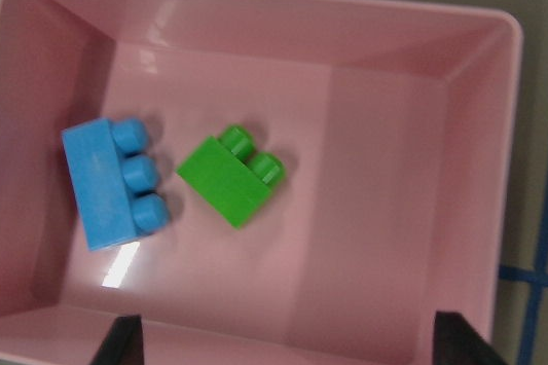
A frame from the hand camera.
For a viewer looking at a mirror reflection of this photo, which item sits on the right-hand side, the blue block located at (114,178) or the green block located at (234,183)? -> The blue block
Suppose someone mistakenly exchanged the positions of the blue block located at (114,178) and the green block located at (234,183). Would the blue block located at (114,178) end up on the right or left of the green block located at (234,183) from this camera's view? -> Right
